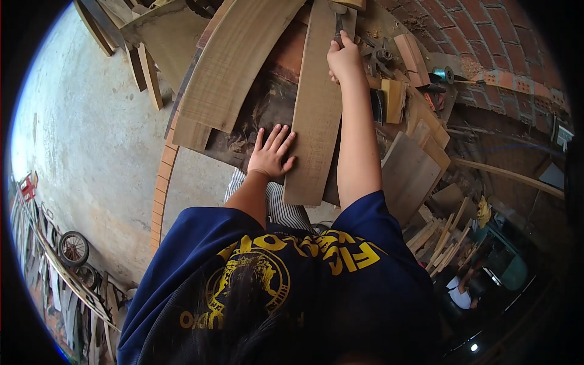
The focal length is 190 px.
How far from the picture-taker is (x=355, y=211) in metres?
0.31

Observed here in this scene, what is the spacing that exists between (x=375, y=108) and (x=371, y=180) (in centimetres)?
30.0

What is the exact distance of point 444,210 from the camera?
4.417ft

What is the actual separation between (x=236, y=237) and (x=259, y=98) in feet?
1.18

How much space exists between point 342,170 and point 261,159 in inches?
8.83

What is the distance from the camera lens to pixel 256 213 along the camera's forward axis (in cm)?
30.8

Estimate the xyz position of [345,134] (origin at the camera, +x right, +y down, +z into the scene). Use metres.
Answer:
(0.091, -0.086, 0.312)

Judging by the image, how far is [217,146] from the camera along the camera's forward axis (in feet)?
1.54

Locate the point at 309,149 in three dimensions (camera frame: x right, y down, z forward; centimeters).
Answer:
(4.2, -9.0, 50.1)

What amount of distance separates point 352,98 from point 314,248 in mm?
240

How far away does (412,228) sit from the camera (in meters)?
1.99

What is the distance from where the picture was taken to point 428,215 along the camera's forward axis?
1.29 metres

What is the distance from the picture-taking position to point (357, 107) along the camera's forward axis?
0.914 ft

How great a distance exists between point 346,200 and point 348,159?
0.252ft

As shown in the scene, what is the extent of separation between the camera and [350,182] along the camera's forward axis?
0.32m

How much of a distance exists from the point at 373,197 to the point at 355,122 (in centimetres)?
12.9

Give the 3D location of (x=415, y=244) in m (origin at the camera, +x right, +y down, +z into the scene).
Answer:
(0.994, 0.502, 1.236)

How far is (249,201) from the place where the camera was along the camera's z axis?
317 millimetres
